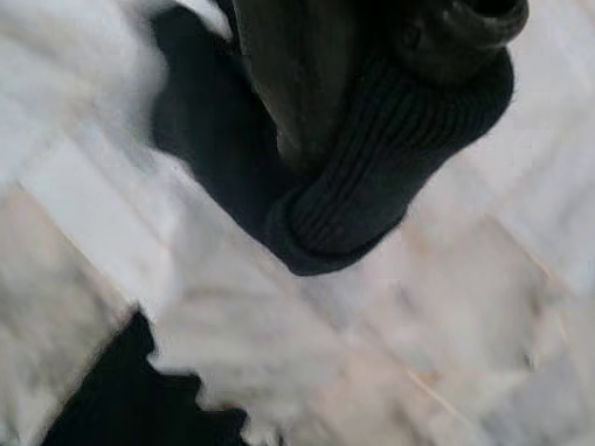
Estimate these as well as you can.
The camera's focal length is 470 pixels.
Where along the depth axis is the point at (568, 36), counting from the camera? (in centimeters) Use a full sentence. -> The point at (568, 36) has a depth from the camera of 62.1 centimeters.
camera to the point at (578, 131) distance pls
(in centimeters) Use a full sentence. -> From the lens, the point at (578, 131) is about 65.6 centimeters away.
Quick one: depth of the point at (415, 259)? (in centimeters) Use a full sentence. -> Along the camera's viewing axis, the point at (415, 259) is 73.5 centimeters out.
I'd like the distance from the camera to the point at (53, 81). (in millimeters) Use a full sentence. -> From where the picture was taken, the point at (53, 81) is about 650 millimeters away.
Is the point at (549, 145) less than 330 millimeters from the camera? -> No
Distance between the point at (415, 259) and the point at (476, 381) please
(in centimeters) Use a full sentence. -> The distance separating the point at (415, 259) and the point at (476, 381) is roughly 27.6 centimeters.
